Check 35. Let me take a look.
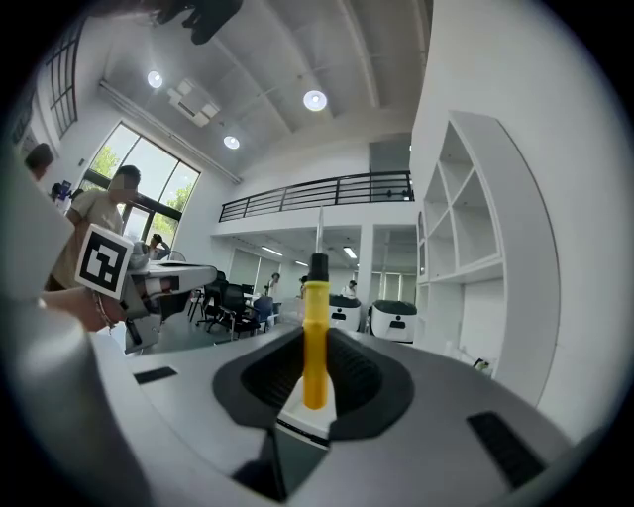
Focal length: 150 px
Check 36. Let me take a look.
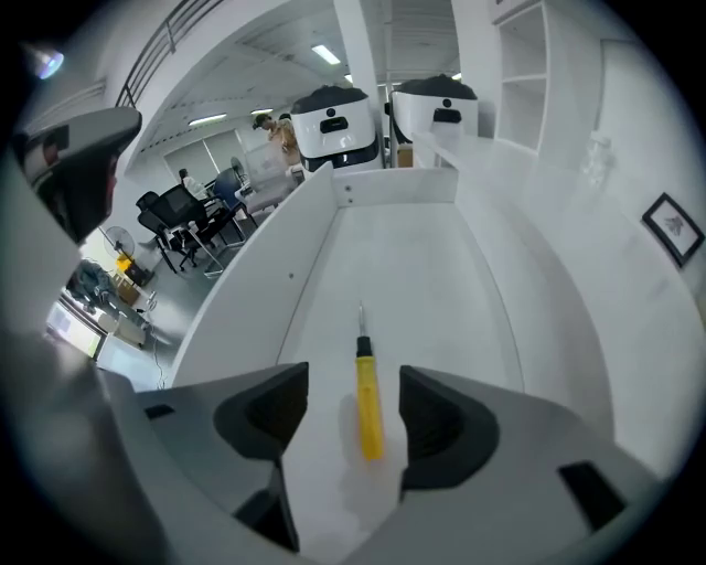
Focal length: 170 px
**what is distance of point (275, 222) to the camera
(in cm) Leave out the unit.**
18

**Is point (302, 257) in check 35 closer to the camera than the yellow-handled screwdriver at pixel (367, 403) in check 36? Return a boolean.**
false

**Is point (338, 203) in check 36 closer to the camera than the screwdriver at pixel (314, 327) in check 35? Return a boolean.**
false

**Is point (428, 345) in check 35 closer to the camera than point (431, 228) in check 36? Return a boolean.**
false

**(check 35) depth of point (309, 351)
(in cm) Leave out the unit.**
10

